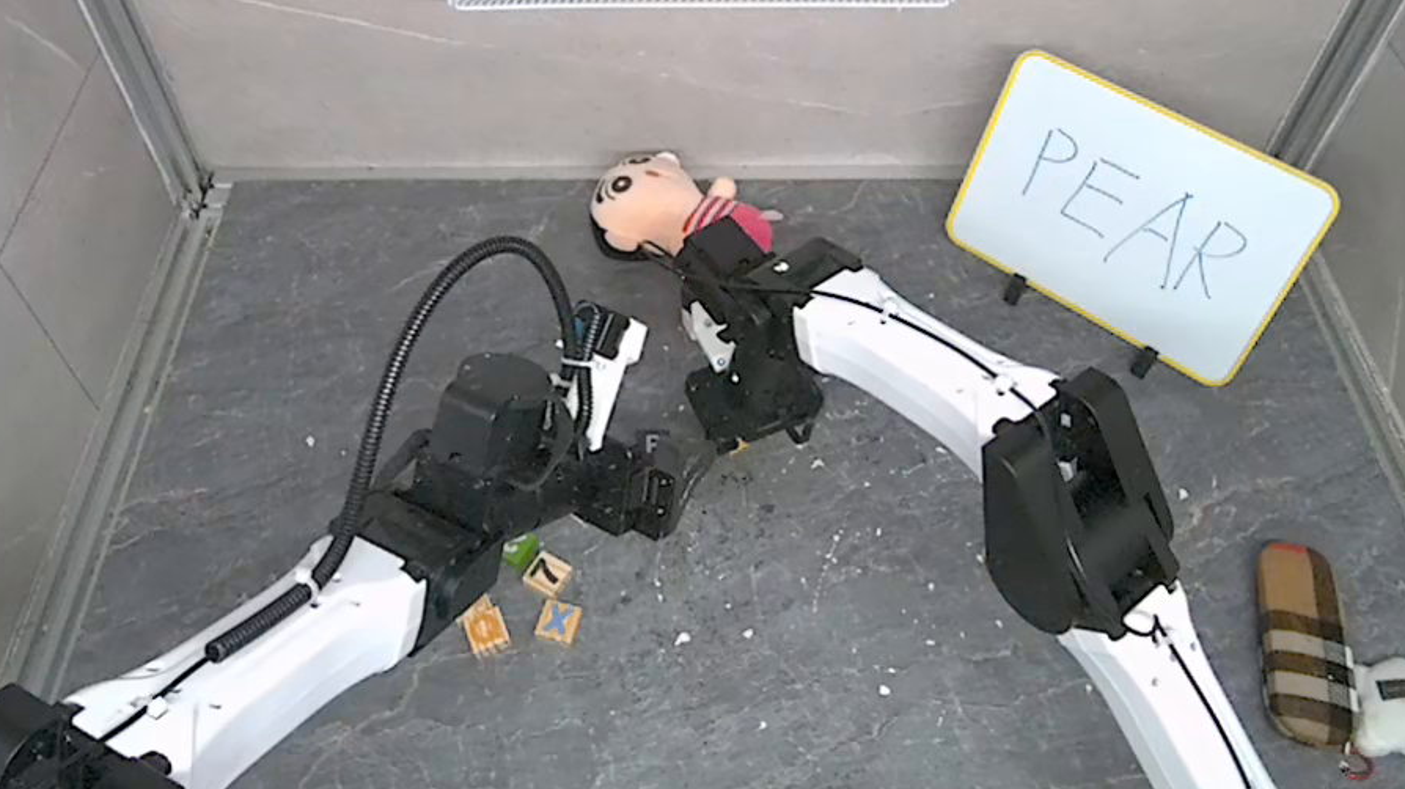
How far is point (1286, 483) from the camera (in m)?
1.007
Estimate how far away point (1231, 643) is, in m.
0.909
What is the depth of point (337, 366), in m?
1.082
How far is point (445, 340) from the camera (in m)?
1.094
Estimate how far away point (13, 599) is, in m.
0.976
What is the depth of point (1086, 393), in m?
0.642
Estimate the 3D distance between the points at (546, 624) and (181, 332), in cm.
48.8
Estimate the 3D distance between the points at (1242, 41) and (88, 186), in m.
1.128
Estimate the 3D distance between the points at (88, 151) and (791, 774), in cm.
81.2
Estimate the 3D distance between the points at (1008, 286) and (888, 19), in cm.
28.7
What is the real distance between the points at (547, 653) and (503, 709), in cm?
5.3
